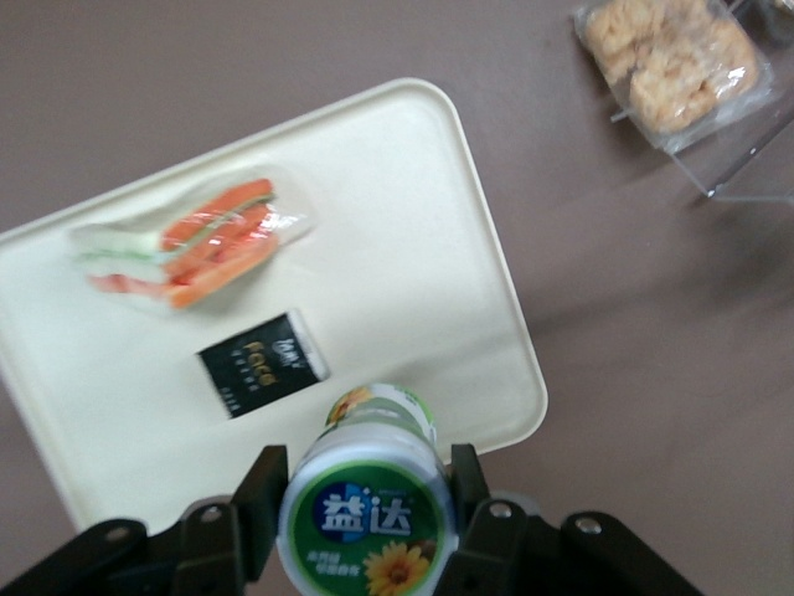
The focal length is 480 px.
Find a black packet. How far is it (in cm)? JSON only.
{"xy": [263, 363], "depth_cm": 32.9}
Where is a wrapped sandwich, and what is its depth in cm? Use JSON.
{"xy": [192, 242], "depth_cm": 26.1}
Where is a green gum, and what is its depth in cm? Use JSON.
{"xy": [362, 503], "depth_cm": 13.3}
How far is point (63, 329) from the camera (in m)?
0.361
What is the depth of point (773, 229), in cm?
32.9
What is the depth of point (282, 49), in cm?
32.4
